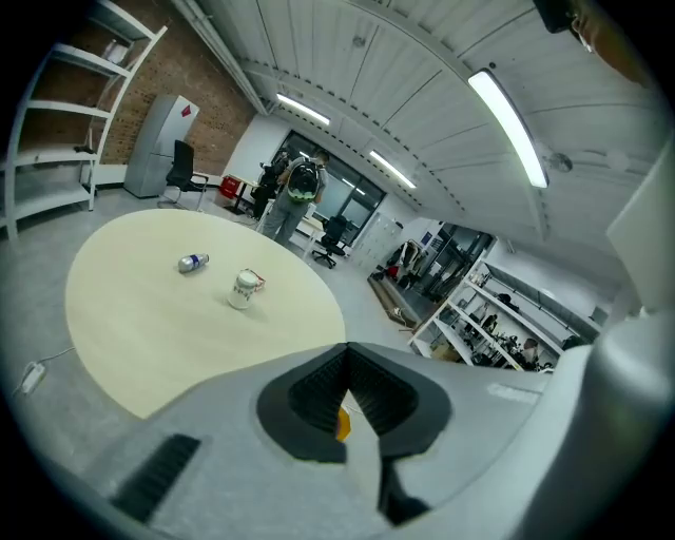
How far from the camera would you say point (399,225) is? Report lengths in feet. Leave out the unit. 15.4
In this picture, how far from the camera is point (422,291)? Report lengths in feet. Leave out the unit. 19.5
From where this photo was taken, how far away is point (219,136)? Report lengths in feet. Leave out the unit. 8.6
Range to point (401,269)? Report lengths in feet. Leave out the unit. 17.2
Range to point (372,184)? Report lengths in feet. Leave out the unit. 15.8
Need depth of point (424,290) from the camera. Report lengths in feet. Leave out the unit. 19.5
